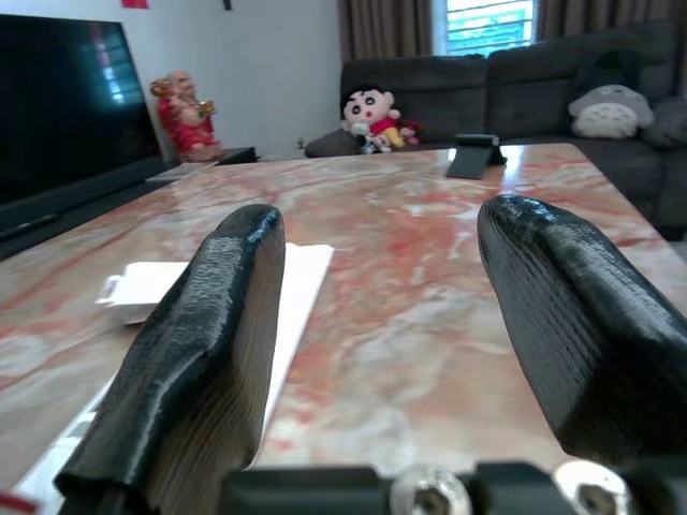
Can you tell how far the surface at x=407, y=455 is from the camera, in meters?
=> The surface at x=407, y=455 sits about 0.253m away.
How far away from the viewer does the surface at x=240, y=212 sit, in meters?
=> That's 0.091m.
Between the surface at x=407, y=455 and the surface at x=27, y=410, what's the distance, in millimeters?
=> About 293mm.
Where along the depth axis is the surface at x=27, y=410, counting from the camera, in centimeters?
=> Roughly 33.8cm.
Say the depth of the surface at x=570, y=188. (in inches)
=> Approximately 24.9in.
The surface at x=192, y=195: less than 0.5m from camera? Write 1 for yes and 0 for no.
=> 0
